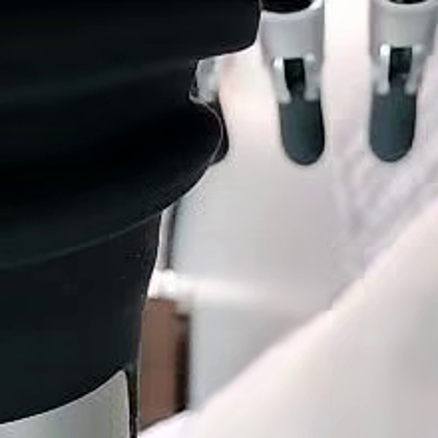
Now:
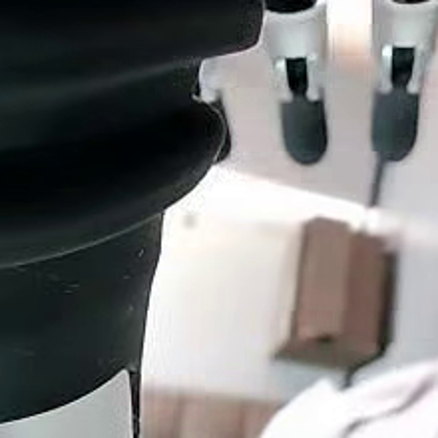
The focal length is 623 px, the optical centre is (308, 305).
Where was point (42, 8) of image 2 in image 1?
on the gripper
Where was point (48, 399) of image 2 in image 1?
on the gripper
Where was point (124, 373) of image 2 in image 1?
on the gripper
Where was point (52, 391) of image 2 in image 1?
on the gripper
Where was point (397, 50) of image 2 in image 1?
on the gripper
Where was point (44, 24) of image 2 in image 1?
on the gripper
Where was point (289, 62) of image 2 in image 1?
on the gripper
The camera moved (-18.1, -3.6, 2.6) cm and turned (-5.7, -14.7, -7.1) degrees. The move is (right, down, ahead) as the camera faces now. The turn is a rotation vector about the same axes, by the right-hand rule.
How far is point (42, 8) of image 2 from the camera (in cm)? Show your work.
In image 1: it moves with the camera, so can't triangulate
Depth ≈ 4.8 cm
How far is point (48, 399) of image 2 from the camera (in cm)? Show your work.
In image 1: it moves with the camera, so can't triangulate
Depth ≈ 6.3 cm
